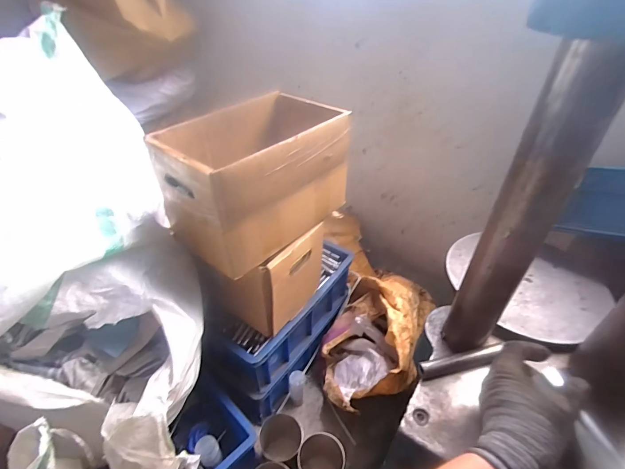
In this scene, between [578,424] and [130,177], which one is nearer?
[578,424]

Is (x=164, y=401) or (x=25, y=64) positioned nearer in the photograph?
(x=164, y=401)

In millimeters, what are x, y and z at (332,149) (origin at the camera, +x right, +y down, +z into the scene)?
(35, -149, 600)

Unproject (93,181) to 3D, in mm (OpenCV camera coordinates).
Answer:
(-474, -114, 740)

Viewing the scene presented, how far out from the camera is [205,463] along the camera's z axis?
0.696 meters

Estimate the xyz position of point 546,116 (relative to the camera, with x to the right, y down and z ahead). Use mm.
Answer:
(221, -111, 322)

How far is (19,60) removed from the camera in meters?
0.646

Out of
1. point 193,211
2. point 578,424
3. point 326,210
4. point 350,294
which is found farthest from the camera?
point 350,294

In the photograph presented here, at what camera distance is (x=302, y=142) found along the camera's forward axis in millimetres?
538

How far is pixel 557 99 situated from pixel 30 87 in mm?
852

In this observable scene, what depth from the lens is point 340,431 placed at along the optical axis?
2.731ft

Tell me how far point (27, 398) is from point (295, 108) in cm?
64.4

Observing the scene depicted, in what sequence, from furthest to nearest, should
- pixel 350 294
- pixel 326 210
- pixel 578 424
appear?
1. pixel 350 294
2. pixel 326 210
3. pixel 578 424

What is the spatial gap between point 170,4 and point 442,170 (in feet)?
3.071

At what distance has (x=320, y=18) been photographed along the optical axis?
952 mm

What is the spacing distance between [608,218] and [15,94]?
108.3cm

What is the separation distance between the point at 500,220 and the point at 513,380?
0.575 ft

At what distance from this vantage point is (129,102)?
1.095 metres

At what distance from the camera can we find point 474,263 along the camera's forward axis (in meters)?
0.452

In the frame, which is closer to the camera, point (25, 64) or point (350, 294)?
point (25, 64)

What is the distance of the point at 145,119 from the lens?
46.36 inches

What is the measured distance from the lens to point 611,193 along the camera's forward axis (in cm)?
58.7

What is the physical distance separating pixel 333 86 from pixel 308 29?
0.170 meters
